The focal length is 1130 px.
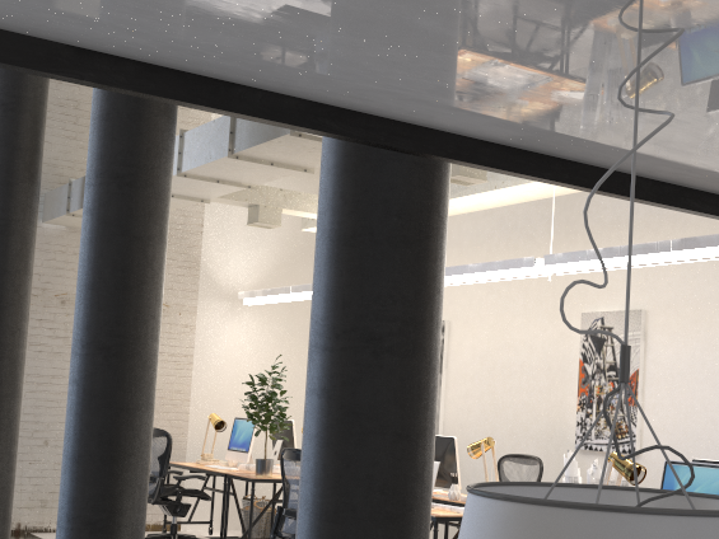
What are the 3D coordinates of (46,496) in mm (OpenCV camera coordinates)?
(-3032, 2210, 11094)

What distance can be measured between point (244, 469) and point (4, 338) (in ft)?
7.94

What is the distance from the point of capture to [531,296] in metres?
10.4

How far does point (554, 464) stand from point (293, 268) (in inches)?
162

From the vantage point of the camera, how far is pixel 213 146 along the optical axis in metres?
7.80

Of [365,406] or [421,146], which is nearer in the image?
[421,146]

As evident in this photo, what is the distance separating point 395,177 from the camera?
4339 millimetres

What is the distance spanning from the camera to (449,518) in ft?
24.0

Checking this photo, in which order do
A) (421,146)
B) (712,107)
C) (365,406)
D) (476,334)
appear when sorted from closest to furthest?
(712,107)
(421,146)
(365,406)
(476,334)

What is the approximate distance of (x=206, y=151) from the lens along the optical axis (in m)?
7.88

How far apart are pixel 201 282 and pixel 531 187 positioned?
15.8 feet

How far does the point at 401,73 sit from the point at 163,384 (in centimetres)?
923

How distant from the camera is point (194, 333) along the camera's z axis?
11997 mm

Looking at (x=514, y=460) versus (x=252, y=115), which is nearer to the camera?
(x=252, y=115)

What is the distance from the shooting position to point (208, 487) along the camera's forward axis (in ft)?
35.8

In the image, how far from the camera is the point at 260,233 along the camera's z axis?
12.5 m

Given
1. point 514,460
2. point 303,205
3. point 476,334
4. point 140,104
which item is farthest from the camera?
point 476,334

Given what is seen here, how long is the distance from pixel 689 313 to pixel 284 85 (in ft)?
20.5

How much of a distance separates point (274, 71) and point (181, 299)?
910cm

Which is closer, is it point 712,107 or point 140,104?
point 712,107

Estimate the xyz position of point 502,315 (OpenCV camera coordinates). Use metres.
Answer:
(1.37, 0.44, 10.74)

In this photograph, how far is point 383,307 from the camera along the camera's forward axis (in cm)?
428

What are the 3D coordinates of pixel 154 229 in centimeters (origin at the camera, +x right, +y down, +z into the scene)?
(-126, -24, 710)
